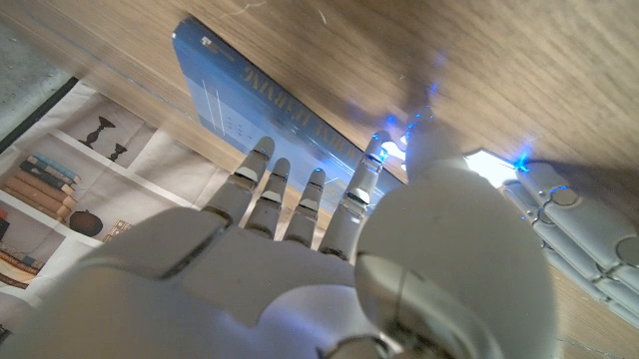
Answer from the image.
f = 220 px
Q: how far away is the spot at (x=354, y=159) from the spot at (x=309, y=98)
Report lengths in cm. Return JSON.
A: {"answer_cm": 6.3}
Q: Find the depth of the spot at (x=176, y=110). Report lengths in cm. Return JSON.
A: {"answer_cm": 38.2}
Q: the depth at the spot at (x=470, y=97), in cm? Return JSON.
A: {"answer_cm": 11.7}
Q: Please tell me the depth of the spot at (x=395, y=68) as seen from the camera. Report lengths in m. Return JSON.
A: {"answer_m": 0.124}
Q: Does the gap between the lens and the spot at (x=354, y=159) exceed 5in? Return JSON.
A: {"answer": true}
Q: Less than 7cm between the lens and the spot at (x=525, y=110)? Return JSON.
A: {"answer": false}
